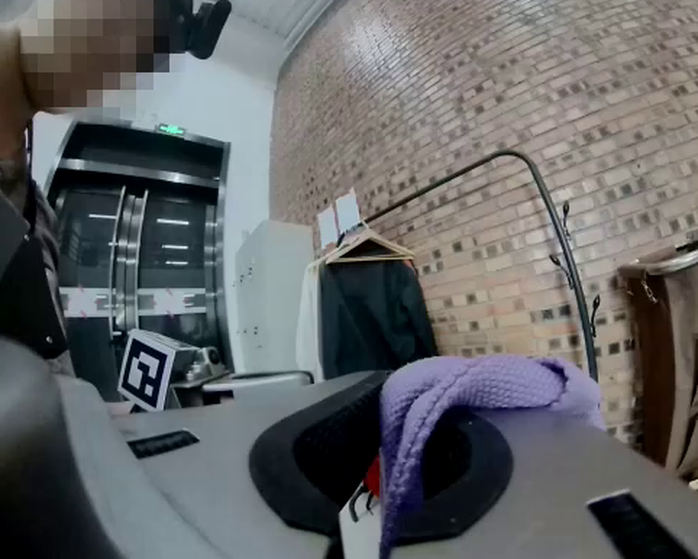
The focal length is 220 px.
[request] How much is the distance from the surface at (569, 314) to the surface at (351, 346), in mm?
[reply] It's about 863 mm.
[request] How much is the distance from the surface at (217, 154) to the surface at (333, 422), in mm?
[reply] It's about 3052 mm.
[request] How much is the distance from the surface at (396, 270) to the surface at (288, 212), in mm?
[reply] It's about 1492 mm.
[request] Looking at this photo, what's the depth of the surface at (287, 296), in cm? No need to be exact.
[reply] 156 cm.
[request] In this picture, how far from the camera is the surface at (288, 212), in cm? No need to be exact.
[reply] It's roughly 212 cm from the lens.
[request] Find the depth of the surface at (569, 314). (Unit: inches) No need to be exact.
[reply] Roughly 22 in.
